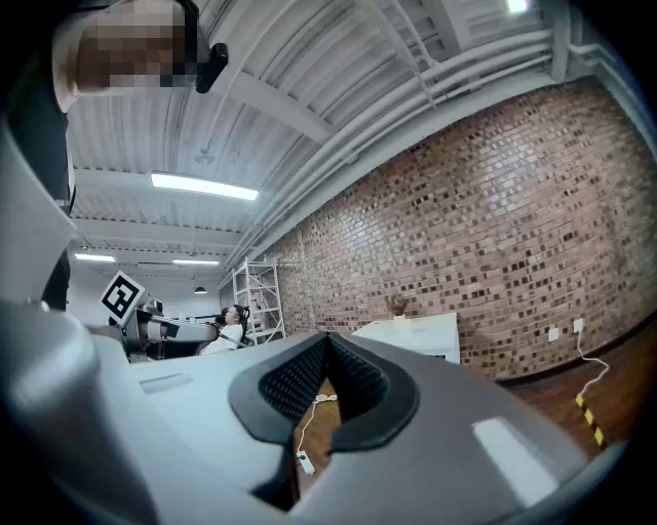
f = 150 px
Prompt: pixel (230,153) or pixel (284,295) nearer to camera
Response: Pixel (230,153) is closer to the camera.

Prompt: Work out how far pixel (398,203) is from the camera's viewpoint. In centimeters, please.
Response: 140 cm or so.

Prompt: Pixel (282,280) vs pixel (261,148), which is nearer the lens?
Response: Pixel (261,148), by the look of it.

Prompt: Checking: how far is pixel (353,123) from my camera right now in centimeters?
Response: 116 cm, roughly.

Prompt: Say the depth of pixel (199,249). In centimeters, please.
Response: It's 369 cm away.

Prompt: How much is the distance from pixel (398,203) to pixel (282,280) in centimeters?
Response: Just about 227 cm.

